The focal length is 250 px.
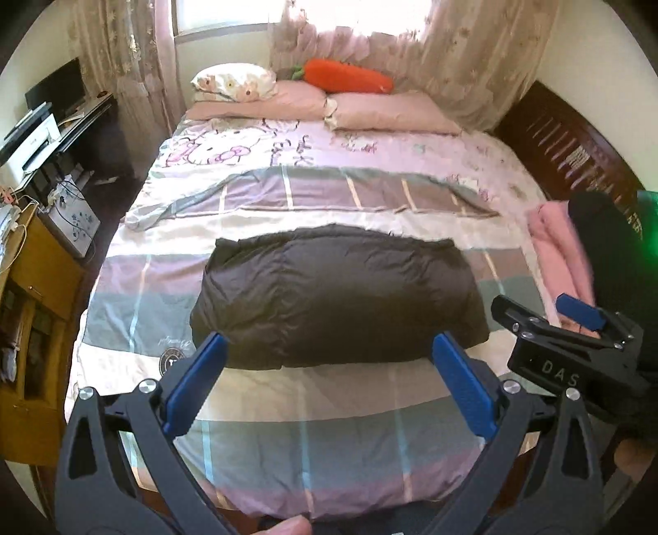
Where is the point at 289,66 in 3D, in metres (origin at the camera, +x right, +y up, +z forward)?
(-0.213, 1.065, 1.059)

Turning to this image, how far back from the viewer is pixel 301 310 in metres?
0.430

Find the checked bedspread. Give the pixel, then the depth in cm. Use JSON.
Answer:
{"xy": [136, 324], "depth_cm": 48.0}

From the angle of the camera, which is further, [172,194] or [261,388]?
[172,194]

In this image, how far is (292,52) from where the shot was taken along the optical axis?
997 millimetres

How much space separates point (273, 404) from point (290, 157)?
0.779 metres

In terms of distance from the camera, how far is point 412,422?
457mm

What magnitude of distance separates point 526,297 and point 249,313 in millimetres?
820

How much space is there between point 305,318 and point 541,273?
34.96 inches

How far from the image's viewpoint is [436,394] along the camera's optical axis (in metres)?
0.491

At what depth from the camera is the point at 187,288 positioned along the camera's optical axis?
1.794ft

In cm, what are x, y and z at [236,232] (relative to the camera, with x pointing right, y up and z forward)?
(-24.7, 8.3, 64.7)

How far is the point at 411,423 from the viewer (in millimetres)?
455

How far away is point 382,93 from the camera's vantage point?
1.115 m

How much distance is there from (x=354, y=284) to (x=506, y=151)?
1529 millimetres

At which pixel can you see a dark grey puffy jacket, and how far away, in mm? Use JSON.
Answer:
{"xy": [337, 296], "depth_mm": 437}

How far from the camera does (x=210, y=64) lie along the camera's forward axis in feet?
3.273

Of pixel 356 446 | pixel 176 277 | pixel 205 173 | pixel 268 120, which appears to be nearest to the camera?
pixel 356 446

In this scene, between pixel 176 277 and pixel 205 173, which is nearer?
pixel 176 277
